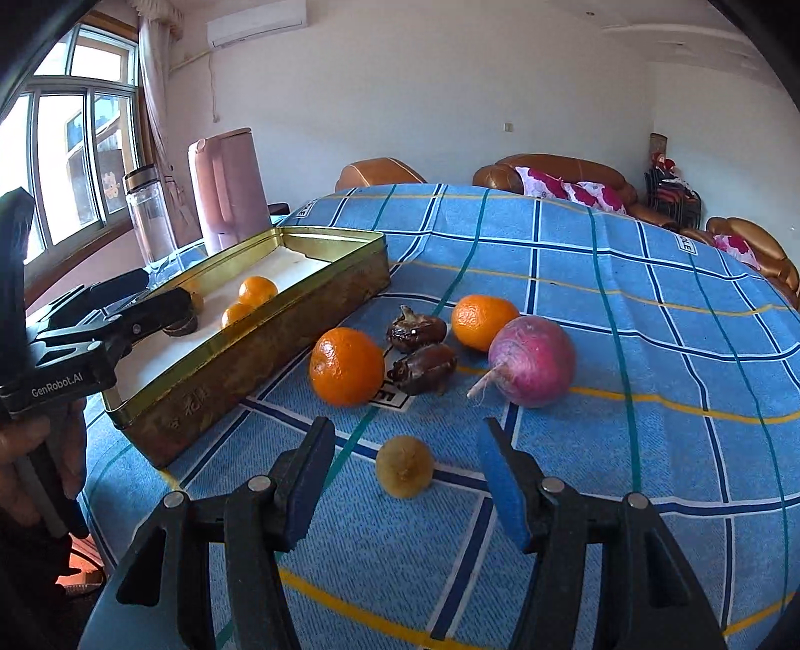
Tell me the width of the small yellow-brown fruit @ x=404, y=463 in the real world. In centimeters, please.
2.5 cm.
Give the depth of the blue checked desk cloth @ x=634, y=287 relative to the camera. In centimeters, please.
26.9 cm.
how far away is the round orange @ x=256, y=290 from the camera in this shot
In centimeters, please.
25.5 cm.
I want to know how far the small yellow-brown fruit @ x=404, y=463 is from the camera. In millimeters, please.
124 mm.
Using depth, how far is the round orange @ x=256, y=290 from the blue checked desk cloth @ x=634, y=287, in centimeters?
39.4 cm.
